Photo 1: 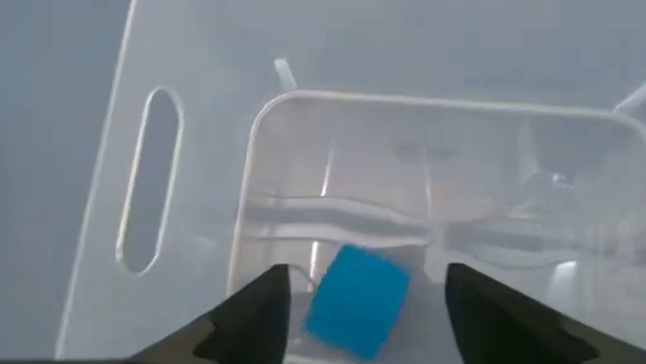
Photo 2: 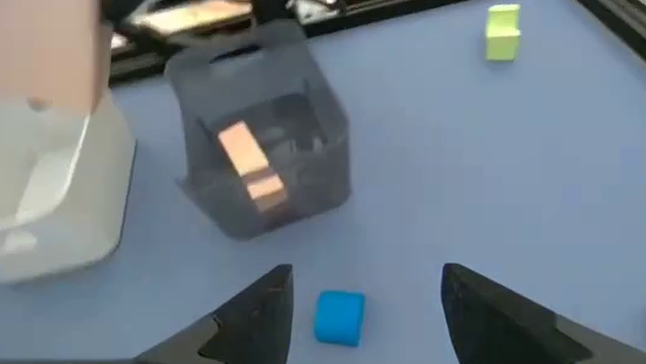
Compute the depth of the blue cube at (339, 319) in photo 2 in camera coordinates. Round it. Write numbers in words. Eleven inches.
